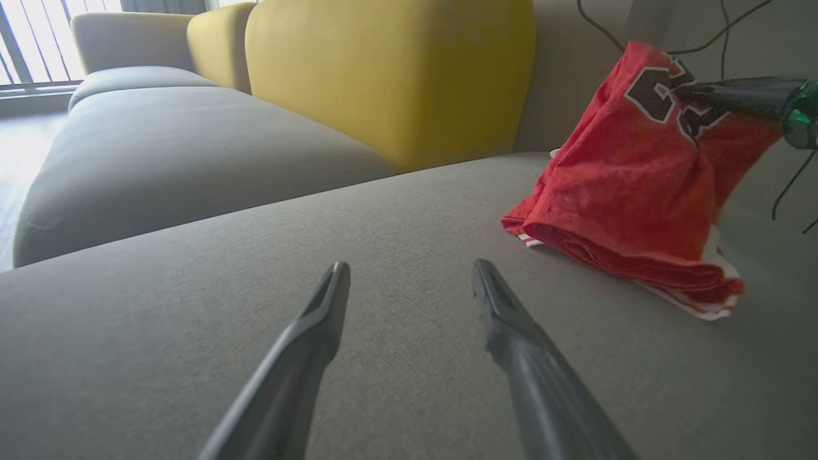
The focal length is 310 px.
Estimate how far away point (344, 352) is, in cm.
17.2
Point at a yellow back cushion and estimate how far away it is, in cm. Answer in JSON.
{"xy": [390, 71], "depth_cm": 61.1}
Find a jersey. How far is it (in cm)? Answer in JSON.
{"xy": [633, 186], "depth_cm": 23.8}
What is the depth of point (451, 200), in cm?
36.5
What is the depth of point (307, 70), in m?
0.865
